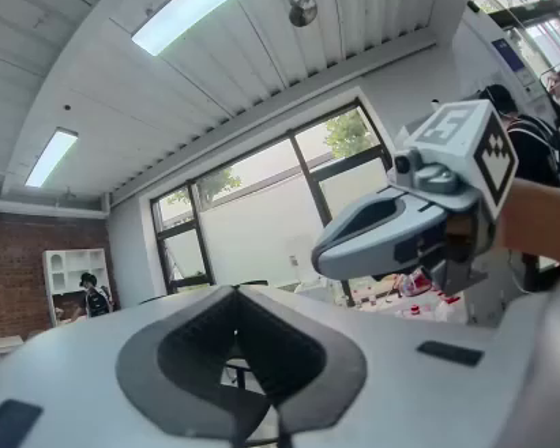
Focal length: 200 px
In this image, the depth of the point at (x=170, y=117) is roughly 6.1 ft.
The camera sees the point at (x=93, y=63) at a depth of 2.7 ft.
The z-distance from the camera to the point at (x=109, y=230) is 10.4 ft.
